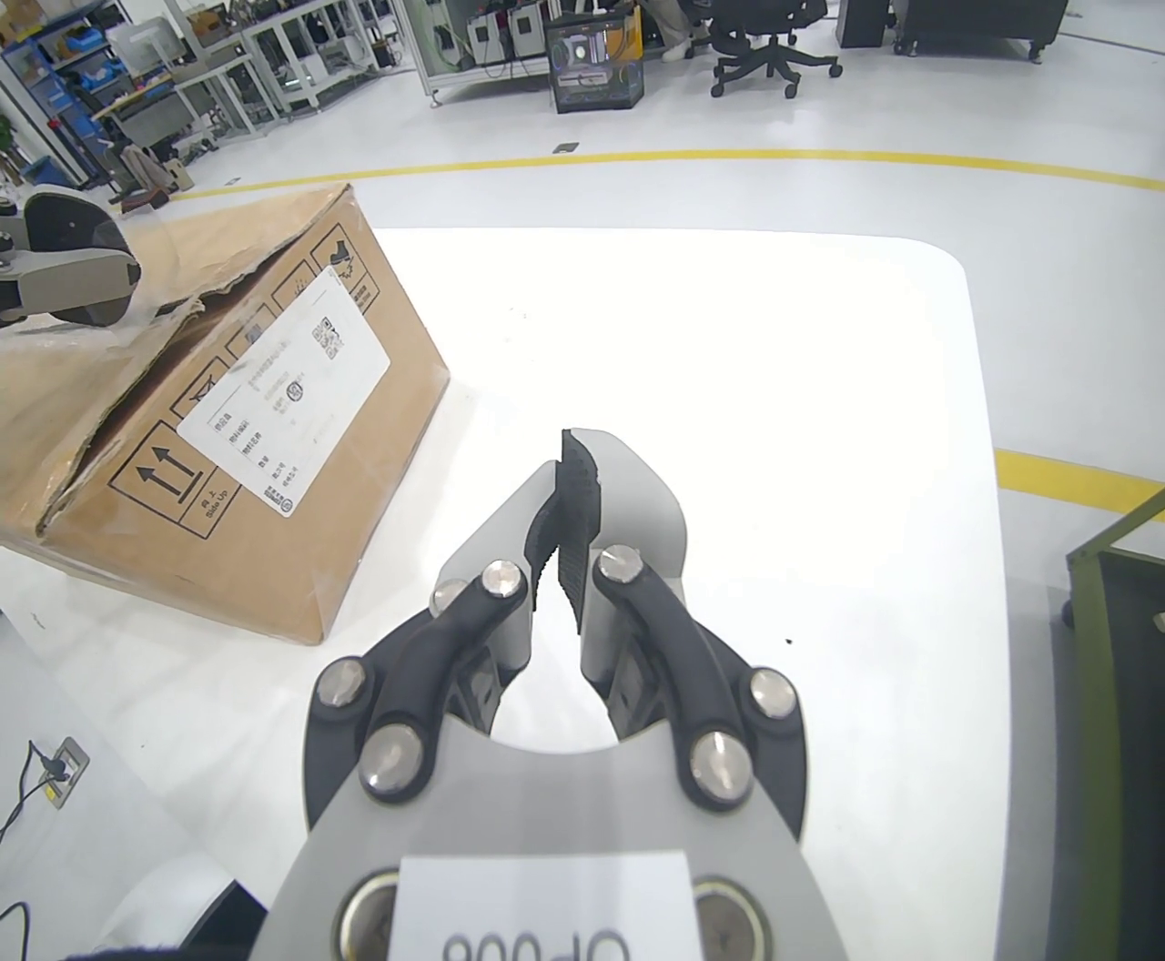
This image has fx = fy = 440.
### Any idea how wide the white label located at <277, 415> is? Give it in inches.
2.8 in

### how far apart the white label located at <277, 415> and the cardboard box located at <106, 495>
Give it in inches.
3.3 in

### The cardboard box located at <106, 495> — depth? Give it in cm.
16.1 cm

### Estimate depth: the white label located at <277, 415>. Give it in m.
0.232 m

